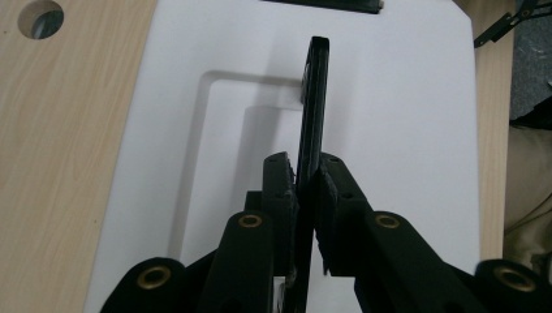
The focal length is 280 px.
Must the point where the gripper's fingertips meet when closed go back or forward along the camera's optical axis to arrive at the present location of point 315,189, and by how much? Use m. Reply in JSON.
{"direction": "back", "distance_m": 0.018}

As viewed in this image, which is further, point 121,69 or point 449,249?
point 121,69

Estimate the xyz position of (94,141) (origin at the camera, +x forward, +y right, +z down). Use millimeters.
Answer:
(287, -185, -15)

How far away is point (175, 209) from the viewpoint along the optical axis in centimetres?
13.5

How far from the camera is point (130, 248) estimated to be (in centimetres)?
12.9

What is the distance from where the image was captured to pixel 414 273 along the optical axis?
5.5 centimetres

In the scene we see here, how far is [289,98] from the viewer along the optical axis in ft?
0.487

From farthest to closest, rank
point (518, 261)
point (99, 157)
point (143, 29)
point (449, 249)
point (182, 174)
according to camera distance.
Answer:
point (518, 261) > point (143, 29) > point (99, 157) > point (182, 174) > point (449, 249)

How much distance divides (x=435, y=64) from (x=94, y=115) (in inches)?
12.21

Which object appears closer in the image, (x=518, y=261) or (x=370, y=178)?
(x=370, y=178)

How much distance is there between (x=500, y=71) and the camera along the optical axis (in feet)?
0.989

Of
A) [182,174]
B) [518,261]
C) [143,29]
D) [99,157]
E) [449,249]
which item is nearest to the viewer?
[449,249]

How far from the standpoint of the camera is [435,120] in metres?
0.149

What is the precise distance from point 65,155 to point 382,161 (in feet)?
0.988

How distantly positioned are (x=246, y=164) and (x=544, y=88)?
1.301 metres

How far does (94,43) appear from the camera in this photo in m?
0.309

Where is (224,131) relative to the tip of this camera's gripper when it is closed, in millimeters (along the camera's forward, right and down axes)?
(35, -37, -20)

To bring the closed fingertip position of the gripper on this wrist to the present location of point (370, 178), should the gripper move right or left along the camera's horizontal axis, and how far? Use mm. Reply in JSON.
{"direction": "right", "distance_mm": 37}

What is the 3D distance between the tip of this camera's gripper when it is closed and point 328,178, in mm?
25

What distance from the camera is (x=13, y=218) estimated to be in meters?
0.271

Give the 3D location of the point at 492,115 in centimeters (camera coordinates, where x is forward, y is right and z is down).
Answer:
(29.3, 22.8, -4.2)

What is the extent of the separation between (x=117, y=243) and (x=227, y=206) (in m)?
0.052

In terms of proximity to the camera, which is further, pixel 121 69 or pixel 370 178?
pixel 121 69

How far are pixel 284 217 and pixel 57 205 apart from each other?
0.293 meters

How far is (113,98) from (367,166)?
27.4 cm

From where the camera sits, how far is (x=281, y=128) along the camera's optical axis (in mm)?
141

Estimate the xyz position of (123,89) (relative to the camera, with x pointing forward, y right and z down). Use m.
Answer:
(0.299, -0.162, -0.071)
